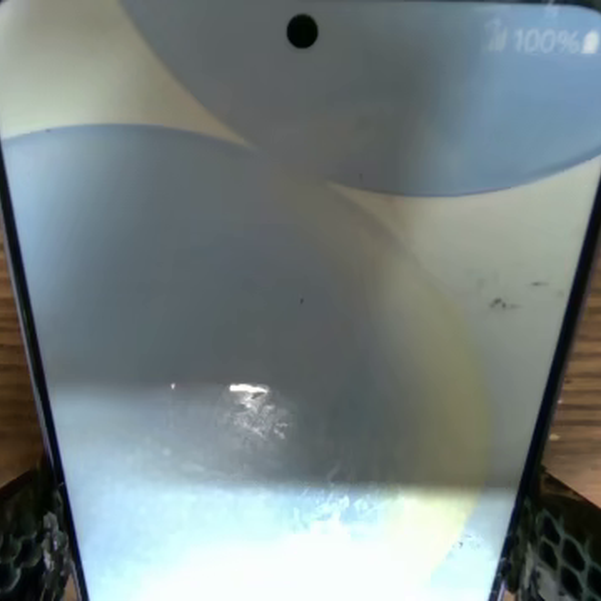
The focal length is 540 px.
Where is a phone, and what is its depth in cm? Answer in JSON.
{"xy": [306, 176], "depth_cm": 6.3}
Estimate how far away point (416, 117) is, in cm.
6.0
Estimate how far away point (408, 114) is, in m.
0.060
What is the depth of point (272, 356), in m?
0.074
